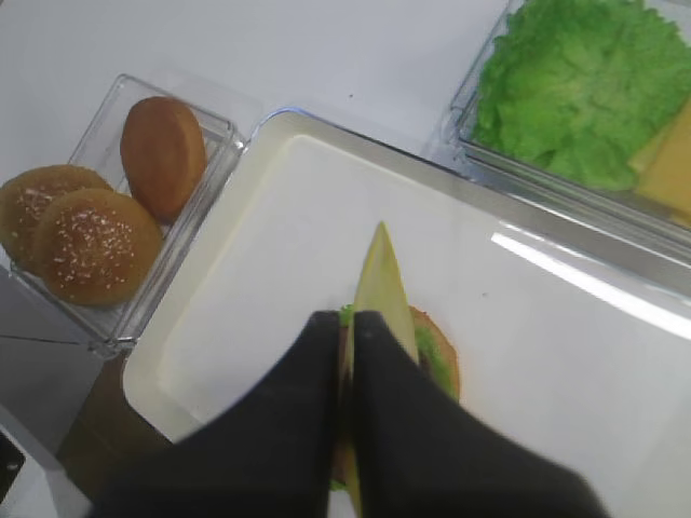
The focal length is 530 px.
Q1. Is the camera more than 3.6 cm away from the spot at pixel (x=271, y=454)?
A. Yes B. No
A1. A

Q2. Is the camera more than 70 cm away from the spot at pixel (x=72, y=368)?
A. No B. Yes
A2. B

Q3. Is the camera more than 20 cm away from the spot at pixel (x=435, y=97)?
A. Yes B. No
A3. A

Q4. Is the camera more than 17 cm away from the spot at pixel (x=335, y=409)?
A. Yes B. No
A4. B

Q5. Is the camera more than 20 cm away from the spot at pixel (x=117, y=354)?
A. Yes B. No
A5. A

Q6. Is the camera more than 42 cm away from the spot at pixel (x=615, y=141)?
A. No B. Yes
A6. A

